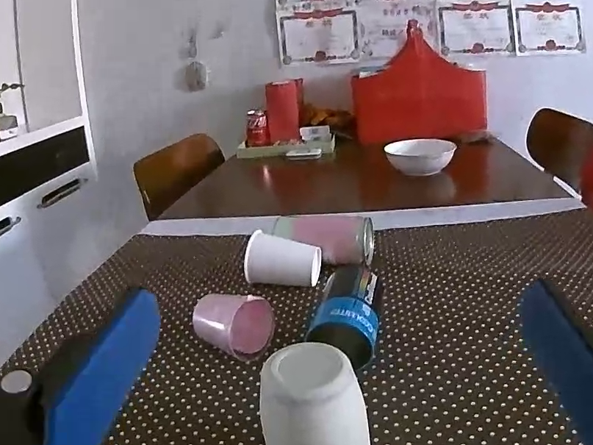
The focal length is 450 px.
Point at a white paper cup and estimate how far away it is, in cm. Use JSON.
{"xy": [314, 421], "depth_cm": 25.2}
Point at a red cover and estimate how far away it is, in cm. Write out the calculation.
Pixel: (425, 95)
Opposite edges: (351, 87), (486, 74)
Size in pixels = √((486 - 351)² + (87 - 74)²) = 136 px
True size ≈ 42.3 cm
Depth = focal length × true size / size in pixels = 450 × 42.3 / 136 = 140.0 cm
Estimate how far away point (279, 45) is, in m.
1.571
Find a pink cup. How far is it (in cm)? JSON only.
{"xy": [236, 325], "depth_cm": 42.8}
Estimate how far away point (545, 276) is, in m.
0.541
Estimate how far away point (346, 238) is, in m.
0.617
